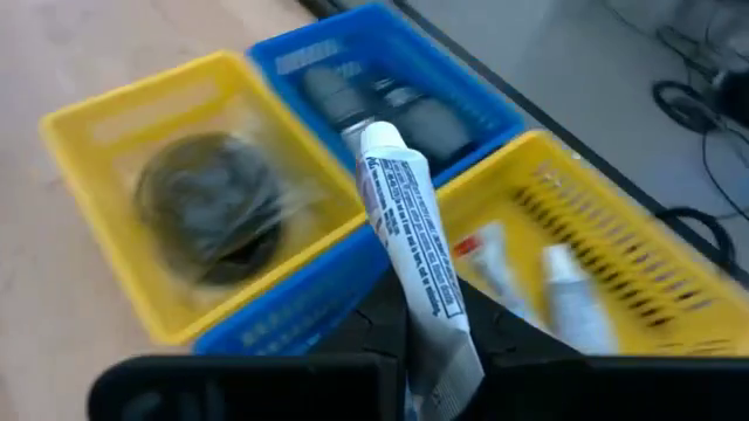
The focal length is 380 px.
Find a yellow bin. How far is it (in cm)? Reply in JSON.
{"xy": [103, 184], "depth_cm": 21.2}
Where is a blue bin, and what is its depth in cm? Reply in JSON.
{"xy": [375, 94], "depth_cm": 27.5}
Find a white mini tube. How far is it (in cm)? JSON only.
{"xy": [404, 222], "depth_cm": 7.7}
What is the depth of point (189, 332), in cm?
15.2
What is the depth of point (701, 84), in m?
1.670
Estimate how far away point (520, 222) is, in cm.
26.0
